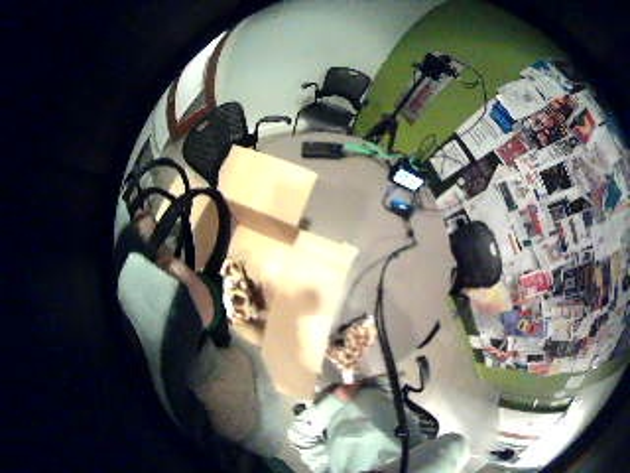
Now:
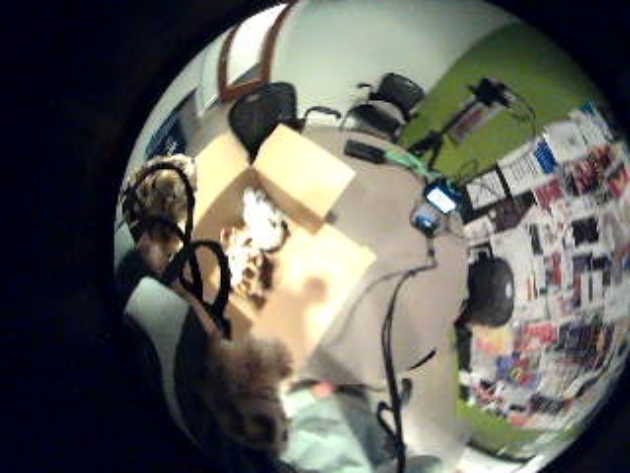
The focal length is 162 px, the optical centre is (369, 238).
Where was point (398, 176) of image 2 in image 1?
[360, 166]
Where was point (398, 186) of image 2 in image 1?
[363, 176]
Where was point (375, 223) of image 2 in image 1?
[347, 218]
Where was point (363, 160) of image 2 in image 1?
[322, 159]
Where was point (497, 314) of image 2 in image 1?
[487, 274]
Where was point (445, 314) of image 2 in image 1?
[438, 286]
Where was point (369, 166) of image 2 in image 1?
[329, 163]
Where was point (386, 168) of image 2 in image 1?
[347, 161]
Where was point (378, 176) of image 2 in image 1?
[341, 171]
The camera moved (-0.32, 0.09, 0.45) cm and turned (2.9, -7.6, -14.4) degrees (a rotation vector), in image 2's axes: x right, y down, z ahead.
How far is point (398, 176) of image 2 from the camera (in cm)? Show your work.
Same point in image 1: (360, 166)
Lens distortion: small
Without the rotation = (360, 166) rotated by (-2.9, 7.6, 14.4) degrees = (398, 178)
Shift in y = 178 - 176 = 2 px, too small to triangulate
Estimated depth ≈ 61.8 cm
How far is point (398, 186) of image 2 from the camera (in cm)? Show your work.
Same point in image 1: (363, 176)
Lens distortion: small
Without the rotation = (363, 176) rotated by (-2.9, 7.6, 14.4) degrees = (399, 188)
Shift in y = 188 - 186 = 2 px, too small to triangulate
Estimated depth ≈ 60.2 cm
